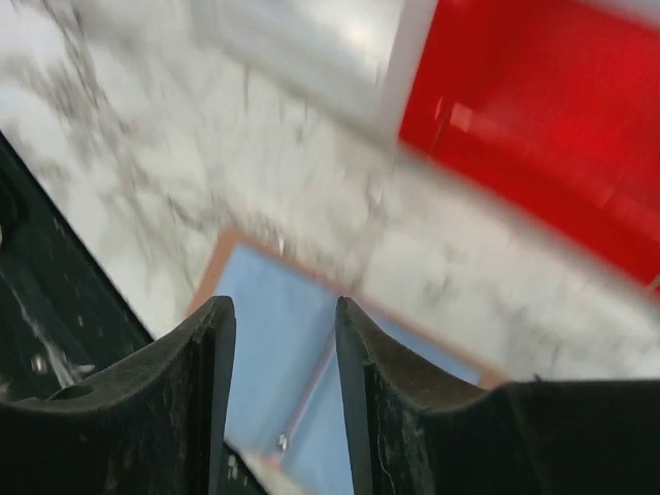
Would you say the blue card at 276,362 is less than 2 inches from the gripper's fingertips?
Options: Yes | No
No
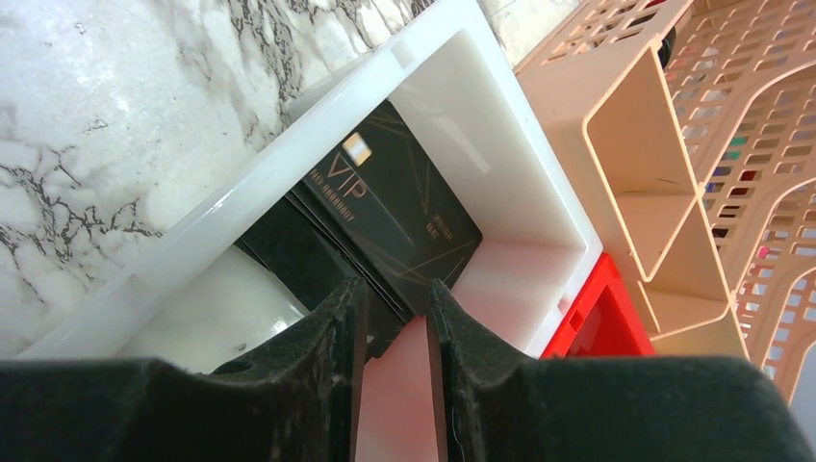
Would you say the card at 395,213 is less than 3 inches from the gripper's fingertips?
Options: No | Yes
Yes
